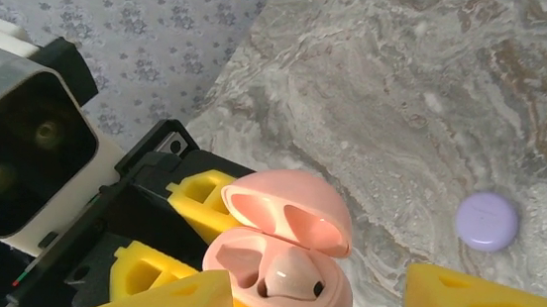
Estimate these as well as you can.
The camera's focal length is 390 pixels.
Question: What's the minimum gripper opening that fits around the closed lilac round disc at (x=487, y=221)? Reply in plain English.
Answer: The real width of the closed lilac round disc at (x=487, y=221) is roughly 4.8 centimetres.

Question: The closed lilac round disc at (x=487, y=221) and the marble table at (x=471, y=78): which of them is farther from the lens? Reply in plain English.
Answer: Measured from the camera, the farther of the closed lilac round disc at (x=487, y=221) and the marble table at (x=471, y=78) is the marble table.

